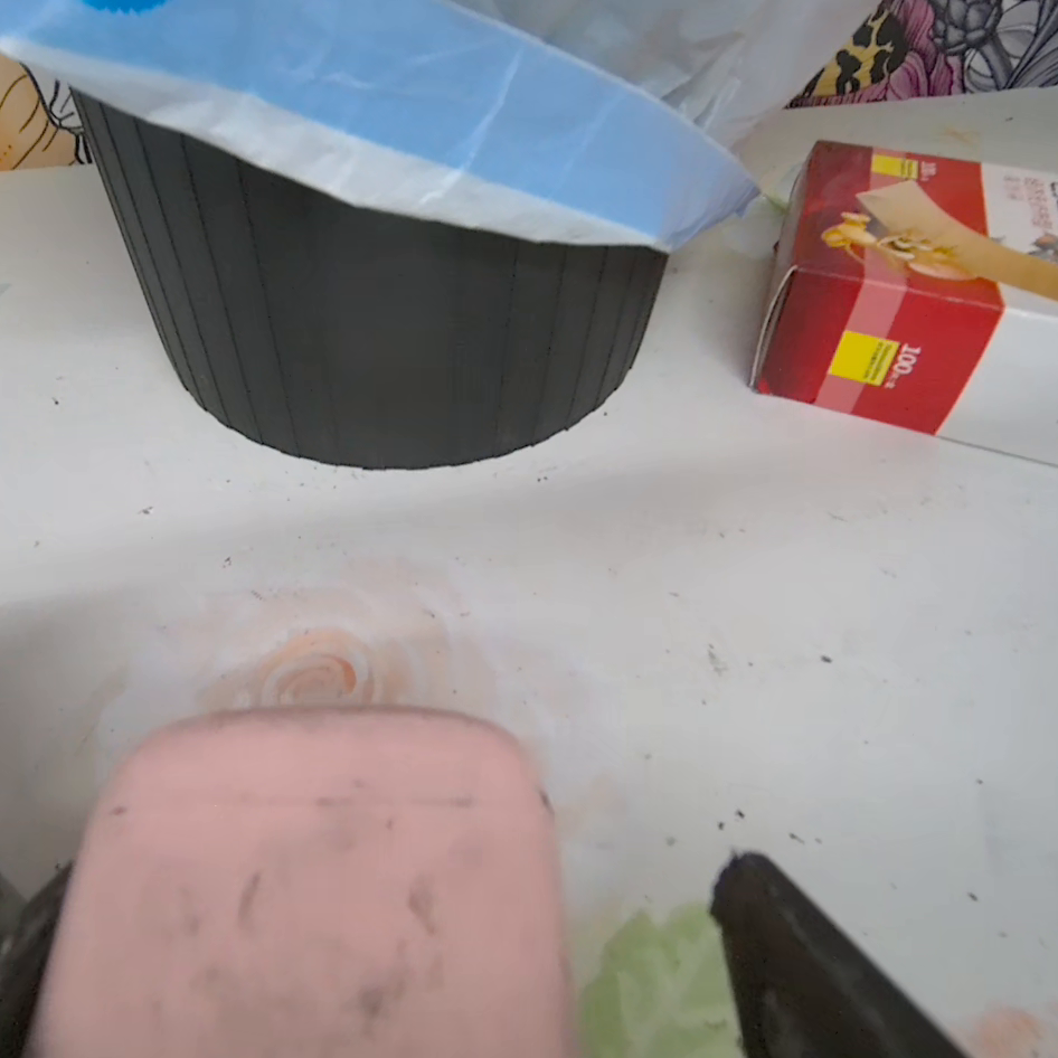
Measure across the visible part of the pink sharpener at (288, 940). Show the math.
Actual size ~ 4.9 cm
Opposite edges: (56, 940), (564, 940)
Size in pixels = 564 - 56 = 508 px
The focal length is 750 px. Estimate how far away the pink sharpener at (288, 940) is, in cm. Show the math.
Depth = focal length * actual size / size in pixels = 750 * 4.9 / 508 = 7.2 cm
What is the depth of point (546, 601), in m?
0.198
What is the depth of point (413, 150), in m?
0.148
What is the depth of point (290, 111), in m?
0.140
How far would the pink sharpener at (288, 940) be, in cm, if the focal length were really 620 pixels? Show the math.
Depth = focal length * actual size / size in pixels = 620 * 4.9 / 508 = 6.0 cm
